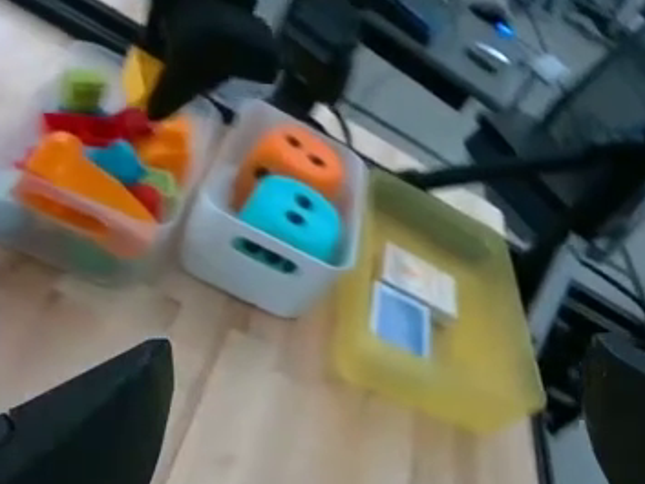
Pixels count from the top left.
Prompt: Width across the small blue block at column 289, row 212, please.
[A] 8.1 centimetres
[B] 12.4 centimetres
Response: A

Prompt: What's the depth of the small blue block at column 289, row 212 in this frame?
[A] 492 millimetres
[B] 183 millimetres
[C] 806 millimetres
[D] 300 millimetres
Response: A

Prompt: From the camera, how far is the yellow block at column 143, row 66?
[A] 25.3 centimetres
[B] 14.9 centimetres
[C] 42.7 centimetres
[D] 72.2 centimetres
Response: C

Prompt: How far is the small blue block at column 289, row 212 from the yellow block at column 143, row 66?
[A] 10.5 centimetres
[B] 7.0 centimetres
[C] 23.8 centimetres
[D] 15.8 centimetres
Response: D

